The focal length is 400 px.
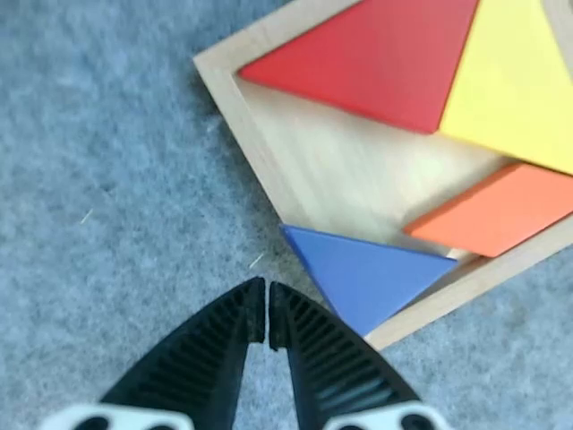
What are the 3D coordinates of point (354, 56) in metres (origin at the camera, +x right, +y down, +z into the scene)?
(0.018, -0.051, 0.129)

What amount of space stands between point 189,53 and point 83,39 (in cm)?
3.3

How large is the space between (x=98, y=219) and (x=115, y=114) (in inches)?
1.42

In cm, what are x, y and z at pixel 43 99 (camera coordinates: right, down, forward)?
(-8.3, -3.8, 13.2)

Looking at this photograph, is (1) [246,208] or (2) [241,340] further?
(1) [246,208]

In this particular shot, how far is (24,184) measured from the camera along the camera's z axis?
13.5cm

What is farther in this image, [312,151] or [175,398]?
[312,151]

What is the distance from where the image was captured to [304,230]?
0.426ft

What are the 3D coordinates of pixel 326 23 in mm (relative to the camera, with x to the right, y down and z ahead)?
(9, -60, 127)

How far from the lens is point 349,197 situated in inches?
5.71

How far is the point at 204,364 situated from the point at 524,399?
143 millimetres

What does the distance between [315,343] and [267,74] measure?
82 mm

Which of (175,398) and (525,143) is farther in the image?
(525,143)

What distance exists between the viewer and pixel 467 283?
0.486ft

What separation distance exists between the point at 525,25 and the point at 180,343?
0.469ft

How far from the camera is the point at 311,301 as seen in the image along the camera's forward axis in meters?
0.12

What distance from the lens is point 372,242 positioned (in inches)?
5.37

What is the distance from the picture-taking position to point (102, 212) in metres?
0.14

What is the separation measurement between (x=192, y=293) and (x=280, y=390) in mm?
51

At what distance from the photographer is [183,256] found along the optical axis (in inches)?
5.68

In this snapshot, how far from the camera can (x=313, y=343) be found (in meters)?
0.10

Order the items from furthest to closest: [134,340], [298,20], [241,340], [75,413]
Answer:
[134,340] → [298,20] → [241,340] → [75,413]

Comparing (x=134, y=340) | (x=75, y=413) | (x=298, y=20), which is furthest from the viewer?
(x=134, y=340)
